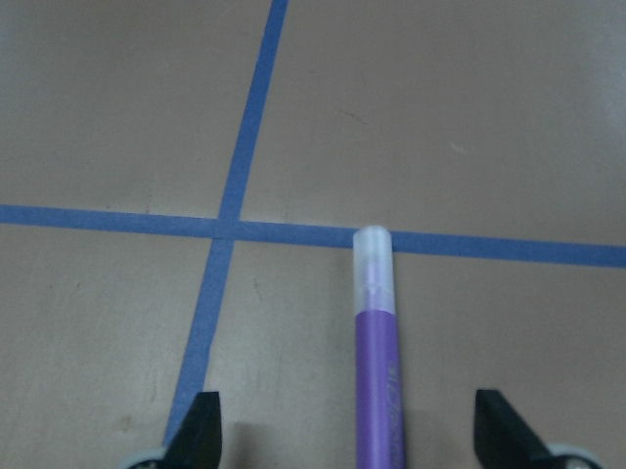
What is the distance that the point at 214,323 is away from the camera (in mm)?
179

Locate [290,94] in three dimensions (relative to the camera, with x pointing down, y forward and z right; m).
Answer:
(-0.073, 0.237, -0.014)

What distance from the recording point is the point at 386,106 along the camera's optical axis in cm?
22.9

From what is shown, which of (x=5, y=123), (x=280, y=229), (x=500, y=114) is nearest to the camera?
(x=280, y=229)

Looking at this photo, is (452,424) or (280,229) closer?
(452,424)

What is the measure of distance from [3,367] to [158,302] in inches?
2.50

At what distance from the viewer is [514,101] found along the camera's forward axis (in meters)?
0.224

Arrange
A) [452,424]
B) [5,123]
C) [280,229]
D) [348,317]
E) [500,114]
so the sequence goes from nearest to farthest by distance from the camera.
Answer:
1. [452,424]
2. [348,317]
3. [280,229]
4. [500,114]
5. [5,123]

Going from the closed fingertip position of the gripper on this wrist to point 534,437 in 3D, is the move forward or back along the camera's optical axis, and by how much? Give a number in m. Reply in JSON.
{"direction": "back", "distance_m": 0.043}

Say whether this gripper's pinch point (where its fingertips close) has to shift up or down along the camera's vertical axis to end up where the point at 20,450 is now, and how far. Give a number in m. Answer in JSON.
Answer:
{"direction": "down", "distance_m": 0.019}

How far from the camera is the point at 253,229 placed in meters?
0.199

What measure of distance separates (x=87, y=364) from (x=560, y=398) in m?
0.174

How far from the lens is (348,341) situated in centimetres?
17.2

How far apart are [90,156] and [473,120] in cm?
19.0

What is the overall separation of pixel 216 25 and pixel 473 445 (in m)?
0.253

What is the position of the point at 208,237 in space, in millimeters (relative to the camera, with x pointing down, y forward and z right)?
(2, 198, -47)

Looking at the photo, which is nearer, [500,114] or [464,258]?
[464,258]

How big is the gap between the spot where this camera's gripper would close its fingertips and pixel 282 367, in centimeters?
2.8

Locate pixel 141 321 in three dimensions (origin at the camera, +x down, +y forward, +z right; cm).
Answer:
(3.5, 18.1, -7.0)

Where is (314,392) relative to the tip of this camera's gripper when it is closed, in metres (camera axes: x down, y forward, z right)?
(-0.001, 0.003, -0.013)

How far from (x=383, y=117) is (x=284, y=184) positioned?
0.202ft

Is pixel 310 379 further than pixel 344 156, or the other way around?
pixel 344 156

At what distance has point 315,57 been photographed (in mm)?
250

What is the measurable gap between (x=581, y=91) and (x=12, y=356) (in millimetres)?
283

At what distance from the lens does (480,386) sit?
161 millimetres

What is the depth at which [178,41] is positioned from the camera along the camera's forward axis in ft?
0.867

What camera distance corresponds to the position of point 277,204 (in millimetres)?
204
